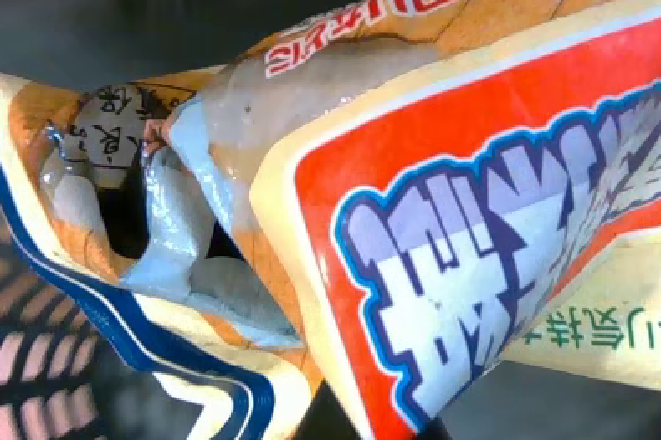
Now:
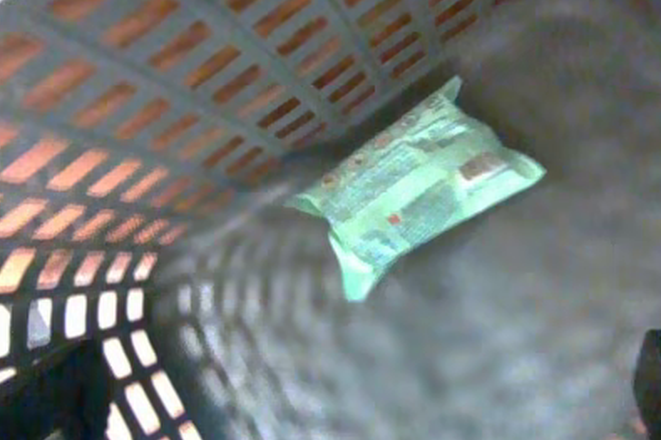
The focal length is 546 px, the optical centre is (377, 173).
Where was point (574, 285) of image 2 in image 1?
[524, 389]
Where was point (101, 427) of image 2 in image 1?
on the gripper
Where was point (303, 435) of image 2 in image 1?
out of view
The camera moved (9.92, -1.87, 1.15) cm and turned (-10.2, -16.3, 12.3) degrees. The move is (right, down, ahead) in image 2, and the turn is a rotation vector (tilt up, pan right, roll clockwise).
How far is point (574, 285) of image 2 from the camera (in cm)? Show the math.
In image 1: (524, 389)
Lens distortion: small
With the camera's turn undone = (524, 389) rotated by (10.2, 16.3, -12.3) degrees = (734, 248)
Disparity in x = 734 − 574 = 160 px
Pixels from centre = 734 − 377 = 357 px
Depth = (focal length × move right − pixels from centre × move ahead) ÷ disparity = (546 × 9.92 − 357 × 1.15) ÷ 160 = (5416.32 − 410.55) ÷ 160 = 5005.77 ÷ 160 = 31.3 cm
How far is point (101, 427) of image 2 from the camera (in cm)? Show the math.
In image 1: it moves with the camera, so can't triangulate
Depth ≈ 9.1 cm
